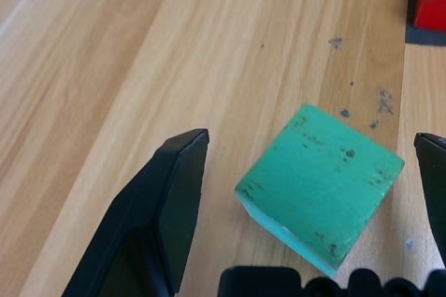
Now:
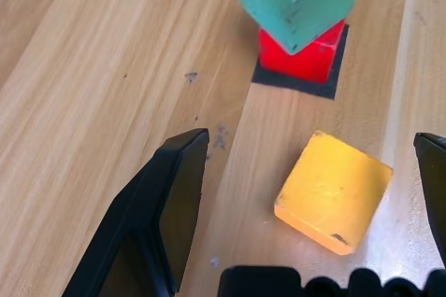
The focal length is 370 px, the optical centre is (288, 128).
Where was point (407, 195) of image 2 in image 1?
out of view
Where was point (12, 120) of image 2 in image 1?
[145, 97]
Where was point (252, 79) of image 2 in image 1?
[406, 40]
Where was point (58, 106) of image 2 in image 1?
[193, 80]
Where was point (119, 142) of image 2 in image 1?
[268, 113]
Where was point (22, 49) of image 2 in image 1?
[147, 28]
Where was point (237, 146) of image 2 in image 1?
[407, 109]
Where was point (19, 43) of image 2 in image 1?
[142, 23]
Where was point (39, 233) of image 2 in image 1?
hidden
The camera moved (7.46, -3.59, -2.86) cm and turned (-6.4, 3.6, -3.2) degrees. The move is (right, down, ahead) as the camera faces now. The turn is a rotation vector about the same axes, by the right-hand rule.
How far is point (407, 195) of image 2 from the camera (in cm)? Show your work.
Same point in image 1: out of view, so can't triangulate
Depth: about 19.5 cm
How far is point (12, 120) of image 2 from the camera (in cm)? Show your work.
Same point in image 1: (145, 97)
Lens distortion: small
Corrected for the turn = (145, 97) rotated by (6.4, -3.6, 3.2) degrees = (118, 44)
Disparity in x = 118 - 12 = 106 px
Pixels from centre = 118 - 288 = -170 px
Depth = (focal length * move right - pixels from centre * move ahead) / disparity = (370 * 7.46 - (-170) * (-2.86)) / 106 = (2760.2 - 486.2) / 106 = 2274 / 106 = 21.5 cm
